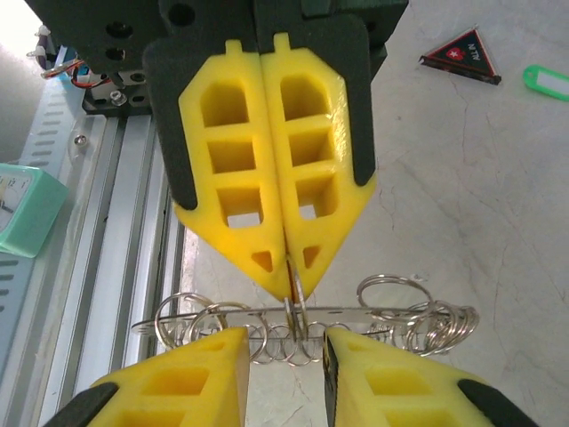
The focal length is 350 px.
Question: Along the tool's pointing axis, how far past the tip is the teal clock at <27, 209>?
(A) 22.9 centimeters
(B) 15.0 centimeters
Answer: (B)

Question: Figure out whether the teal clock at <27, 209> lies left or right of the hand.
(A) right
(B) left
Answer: (B)

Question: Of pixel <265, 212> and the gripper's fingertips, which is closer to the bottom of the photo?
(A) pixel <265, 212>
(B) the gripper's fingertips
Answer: (B)

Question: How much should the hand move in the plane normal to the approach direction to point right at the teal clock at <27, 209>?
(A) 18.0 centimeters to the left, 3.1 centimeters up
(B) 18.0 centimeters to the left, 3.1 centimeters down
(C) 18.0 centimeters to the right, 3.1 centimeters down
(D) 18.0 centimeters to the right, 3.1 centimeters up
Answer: (B)

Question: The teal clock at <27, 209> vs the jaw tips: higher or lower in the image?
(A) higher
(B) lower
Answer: (A)

